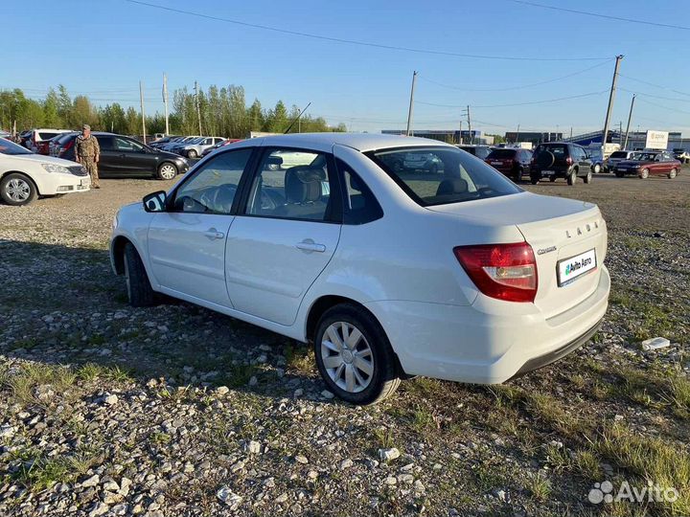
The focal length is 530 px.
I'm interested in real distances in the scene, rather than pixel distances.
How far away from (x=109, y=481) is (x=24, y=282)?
405 cm

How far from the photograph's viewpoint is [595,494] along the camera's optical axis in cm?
252

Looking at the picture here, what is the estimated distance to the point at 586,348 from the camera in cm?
426

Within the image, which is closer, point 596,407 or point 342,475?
point 342,475

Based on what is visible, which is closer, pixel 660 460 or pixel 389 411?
pixel 660 460

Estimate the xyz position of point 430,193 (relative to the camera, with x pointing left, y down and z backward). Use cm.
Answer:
(-52, -39, -319)

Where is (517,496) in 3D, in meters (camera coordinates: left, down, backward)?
(-0.82, 1.14, -2.52)

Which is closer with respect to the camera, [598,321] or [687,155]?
[598,321]

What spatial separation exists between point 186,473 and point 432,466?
1268 millimetres

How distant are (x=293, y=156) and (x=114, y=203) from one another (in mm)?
10421

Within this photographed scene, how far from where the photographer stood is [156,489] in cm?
256

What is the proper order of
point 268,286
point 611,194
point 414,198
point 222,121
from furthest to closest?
point 222,121 → point 611,194 → point 268,286 → point 414,198

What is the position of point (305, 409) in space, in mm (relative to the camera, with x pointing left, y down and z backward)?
(251, 951, -3318)

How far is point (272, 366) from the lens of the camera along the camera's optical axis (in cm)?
392

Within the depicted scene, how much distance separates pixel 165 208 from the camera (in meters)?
4.51

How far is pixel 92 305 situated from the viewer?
514 centimetres

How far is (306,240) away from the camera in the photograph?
10.9 feet

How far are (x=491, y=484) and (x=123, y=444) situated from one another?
77.8 inches

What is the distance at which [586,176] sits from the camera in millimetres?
24125

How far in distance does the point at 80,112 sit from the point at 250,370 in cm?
8017

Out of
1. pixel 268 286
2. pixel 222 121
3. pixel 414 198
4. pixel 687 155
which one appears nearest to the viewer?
pixel 414 198

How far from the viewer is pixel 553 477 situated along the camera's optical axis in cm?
265

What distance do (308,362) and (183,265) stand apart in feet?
4.38
